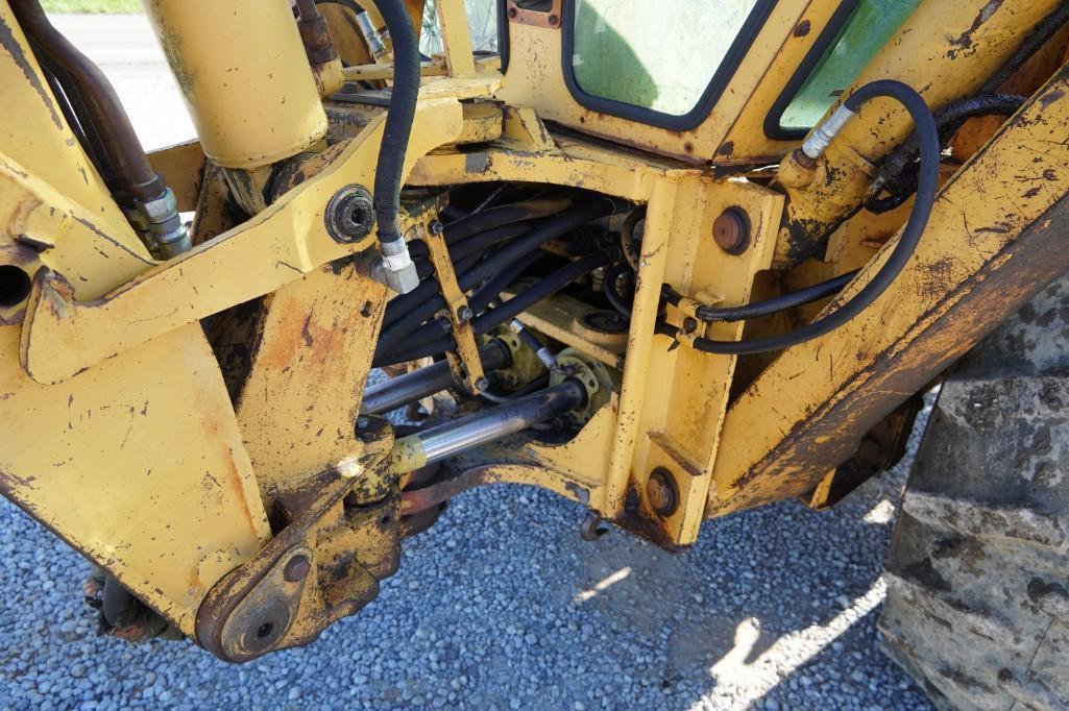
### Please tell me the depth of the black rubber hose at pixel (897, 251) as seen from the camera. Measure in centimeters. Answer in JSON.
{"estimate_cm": 119.5}

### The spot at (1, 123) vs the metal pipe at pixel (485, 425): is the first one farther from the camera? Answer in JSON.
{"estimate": false}

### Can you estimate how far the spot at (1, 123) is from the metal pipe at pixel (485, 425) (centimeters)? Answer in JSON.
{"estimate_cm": 88.0}

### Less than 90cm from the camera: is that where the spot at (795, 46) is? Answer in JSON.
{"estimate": false}

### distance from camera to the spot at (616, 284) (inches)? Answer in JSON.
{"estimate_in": 65.0}

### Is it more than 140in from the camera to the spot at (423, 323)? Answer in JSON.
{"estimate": false}

